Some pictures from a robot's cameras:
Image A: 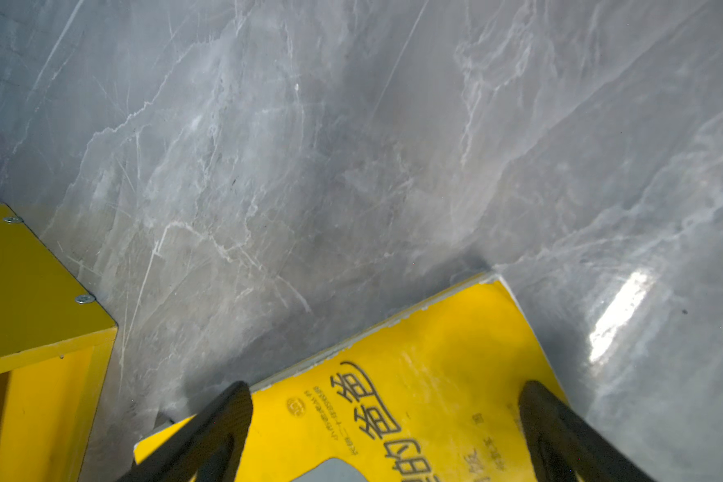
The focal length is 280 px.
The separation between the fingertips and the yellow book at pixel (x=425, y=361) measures 0.020 meters.
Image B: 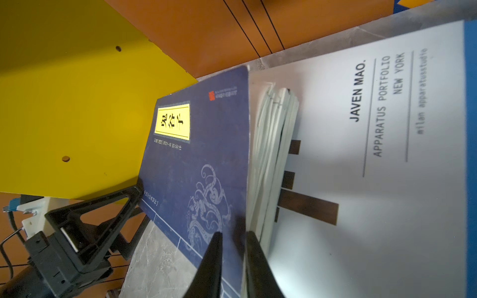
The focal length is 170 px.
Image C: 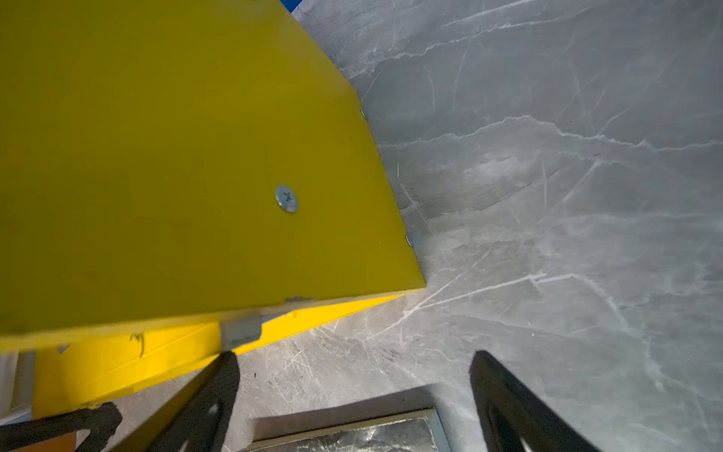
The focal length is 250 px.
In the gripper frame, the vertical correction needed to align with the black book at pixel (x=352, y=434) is 0.135 meters down.
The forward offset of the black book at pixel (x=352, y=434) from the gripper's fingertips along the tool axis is 0.041 meters.
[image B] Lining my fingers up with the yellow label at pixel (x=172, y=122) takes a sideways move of 0.062 meters left.
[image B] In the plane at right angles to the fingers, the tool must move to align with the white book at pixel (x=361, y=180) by 0.079 meters right and 0.024 meters up.
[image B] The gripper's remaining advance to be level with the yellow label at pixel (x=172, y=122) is 0.110 meters.
